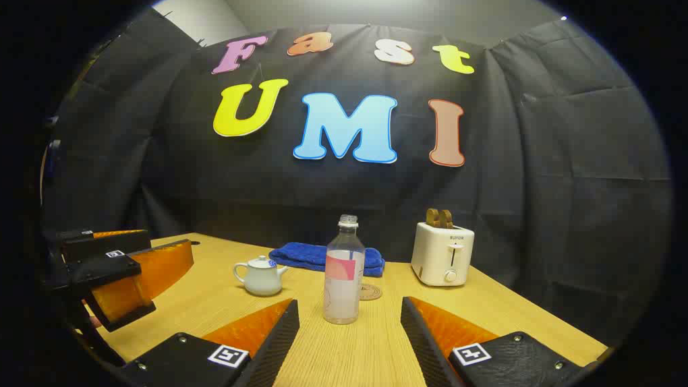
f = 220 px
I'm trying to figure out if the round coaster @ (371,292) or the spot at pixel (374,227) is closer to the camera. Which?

the round coaster @ (371,292)

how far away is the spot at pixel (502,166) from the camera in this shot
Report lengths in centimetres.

67.4 cm

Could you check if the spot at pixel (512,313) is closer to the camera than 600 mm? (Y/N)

Y

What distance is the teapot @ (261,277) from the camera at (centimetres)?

34.7 cm

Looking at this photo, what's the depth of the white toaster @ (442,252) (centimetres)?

44.5 cm

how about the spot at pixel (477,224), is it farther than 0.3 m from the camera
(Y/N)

Y

